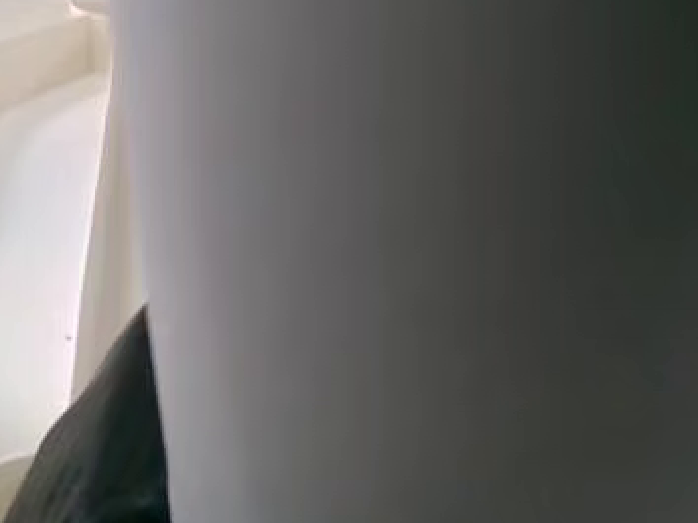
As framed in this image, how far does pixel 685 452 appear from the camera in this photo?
61 mm

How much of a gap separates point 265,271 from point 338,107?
0.015m

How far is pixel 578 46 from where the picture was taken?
4.9 centimetres

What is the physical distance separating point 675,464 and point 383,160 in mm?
32

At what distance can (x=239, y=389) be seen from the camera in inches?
2.58

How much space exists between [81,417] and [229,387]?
0.058 feet

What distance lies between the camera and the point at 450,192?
54 millimetres

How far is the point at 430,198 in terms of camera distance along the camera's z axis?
5.5cm

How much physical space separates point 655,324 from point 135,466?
0.142 ft

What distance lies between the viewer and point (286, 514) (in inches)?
2.65

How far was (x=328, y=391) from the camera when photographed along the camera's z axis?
0.062 m

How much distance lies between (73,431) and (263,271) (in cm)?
2.7

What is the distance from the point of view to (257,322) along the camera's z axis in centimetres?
6.3

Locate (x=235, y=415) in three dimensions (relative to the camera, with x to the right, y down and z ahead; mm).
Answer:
(-9, 12, 67)

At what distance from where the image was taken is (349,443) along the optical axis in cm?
6.3

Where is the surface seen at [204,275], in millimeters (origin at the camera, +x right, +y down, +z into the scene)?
(-11, 1, 63)

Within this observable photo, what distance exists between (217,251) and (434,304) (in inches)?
0.66

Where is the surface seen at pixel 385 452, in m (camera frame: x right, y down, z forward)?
(0.003, 0.014, 0.062)
